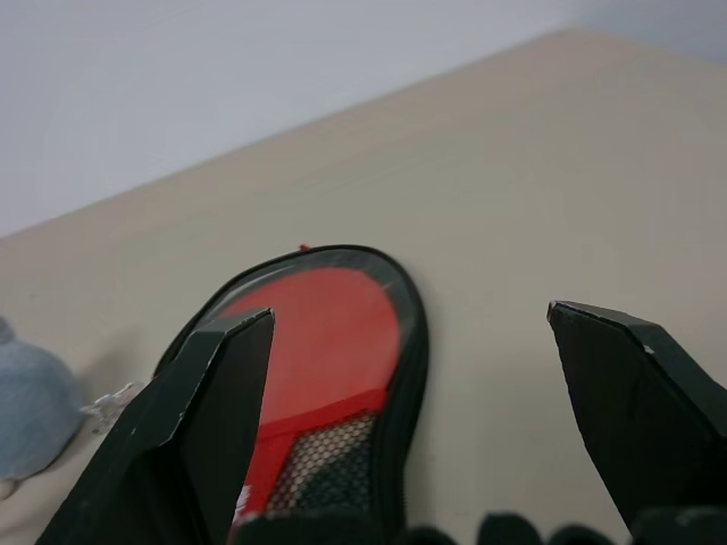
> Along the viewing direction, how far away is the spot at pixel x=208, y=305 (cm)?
30.4 centimetres
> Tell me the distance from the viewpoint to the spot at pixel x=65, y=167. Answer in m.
0.597 metres
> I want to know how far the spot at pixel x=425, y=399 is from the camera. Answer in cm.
20.6 centimetres
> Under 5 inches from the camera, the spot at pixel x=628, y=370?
Yes
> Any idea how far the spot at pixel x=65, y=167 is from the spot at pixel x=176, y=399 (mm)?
668 millimetres
